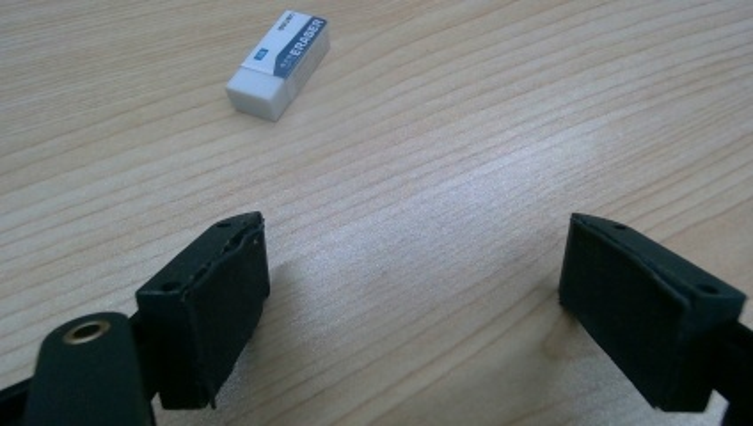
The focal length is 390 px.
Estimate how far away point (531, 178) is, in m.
0.119
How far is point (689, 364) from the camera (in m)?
0.060
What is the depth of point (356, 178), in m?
0.119
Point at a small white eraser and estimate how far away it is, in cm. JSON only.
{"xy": [265, 84], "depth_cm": 12.3}
